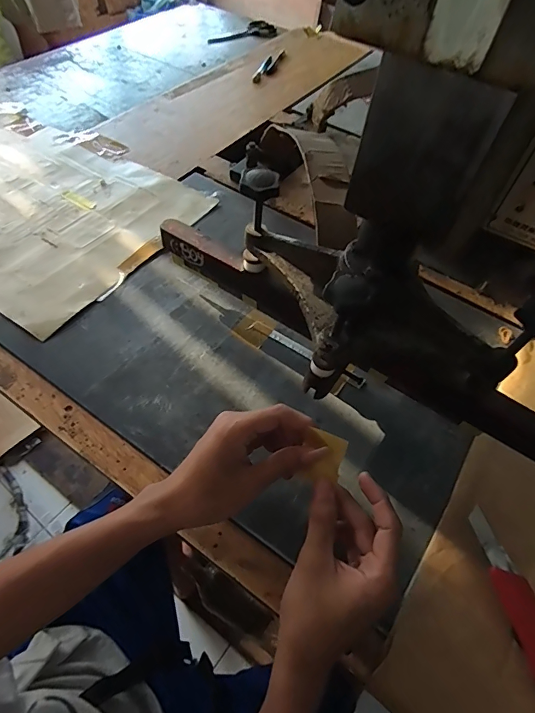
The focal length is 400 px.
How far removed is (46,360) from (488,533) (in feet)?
1.545

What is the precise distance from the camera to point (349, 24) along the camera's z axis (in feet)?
0.637

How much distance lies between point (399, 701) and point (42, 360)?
1.478 ft

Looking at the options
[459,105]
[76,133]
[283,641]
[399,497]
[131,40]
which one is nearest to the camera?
[459,105]

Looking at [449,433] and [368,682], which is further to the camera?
[449,433]

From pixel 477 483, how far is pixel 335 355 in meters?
0.206

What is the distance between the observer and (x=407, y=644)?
0.315m

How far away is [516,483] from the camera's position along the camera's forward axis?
0.395 metres

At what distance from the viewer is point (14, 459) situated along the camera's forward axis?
1223mm

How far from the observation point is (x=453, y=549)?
359 mm

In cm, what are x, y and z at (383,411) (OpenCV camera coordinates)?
(12.5, 6.0, 43.6)

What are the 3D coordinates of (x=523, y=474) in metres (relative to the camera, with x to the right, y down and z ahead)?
(0.254, 0.118, 0.400)

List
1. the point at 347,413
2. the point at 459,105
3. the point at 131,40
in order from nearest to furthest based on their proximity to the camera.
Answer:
1. the point at 459,105
2. the point at 347,413
3. the point at 131,40

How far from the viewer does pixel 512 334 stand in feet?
1.658

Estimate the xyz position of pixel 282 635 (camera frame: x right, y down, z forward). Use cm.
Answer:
(1.1, 19.5, 28.1)

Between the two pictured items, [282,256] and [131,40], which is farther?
[131,40]

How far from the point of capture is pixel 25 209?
1.891 ft

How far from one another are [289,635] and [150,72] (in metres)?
1.033

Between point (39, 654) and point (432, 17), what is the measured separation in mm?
628

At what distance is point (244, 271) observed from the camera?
418 mm

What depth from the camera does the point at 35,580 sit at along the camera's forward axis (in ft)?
0.987

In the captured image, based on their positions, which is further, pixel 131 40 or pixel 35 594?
pixel 131 40

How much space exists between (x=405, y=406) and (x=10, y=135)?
2.571ft
